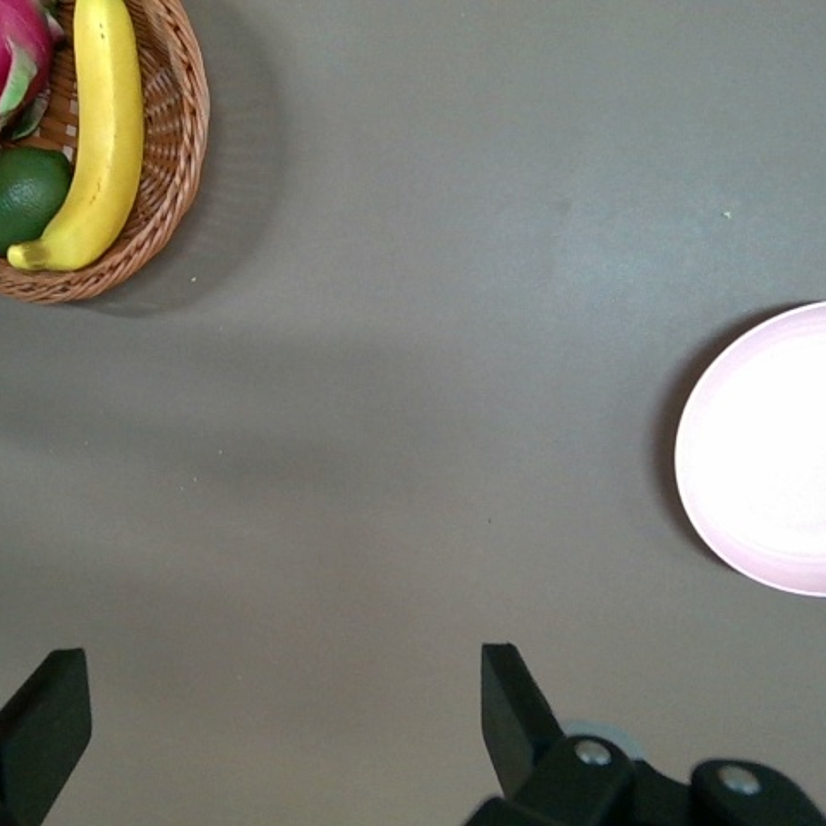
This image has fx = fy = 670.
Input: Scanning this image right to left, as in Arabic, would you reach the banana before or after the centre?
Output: after
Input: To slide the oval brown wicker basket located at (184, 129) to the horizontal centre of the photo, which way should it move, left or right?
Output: right
